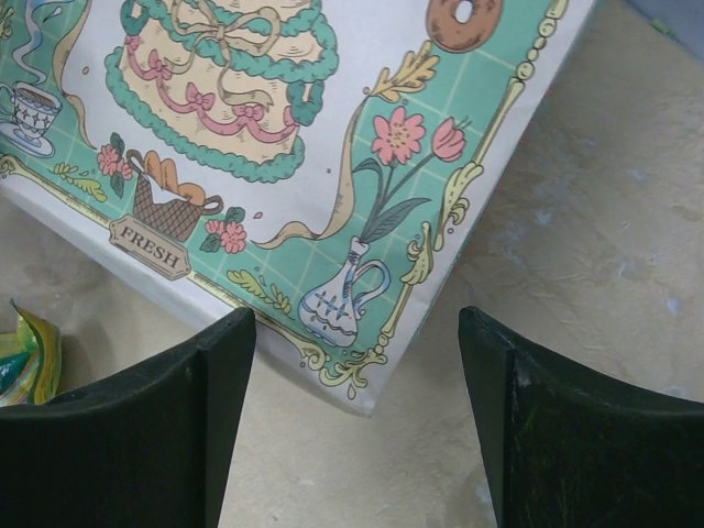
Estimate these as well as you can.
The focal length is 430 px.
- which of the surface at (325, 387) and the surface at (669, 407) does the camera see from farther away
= surface at (325, 387)
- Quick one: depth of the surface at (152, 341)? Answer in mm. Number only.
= 249
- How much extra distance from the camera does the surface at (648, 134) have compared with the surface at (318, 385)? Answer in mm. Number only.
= 86
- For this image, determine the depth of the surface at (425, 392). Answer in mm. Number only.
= 223
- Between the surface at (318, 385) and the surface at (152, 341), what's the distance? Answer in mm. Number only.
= 148
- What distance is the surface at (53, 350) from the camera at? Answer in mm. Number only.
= 224
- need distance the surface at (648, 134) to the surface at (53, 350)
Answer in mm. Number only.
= 339
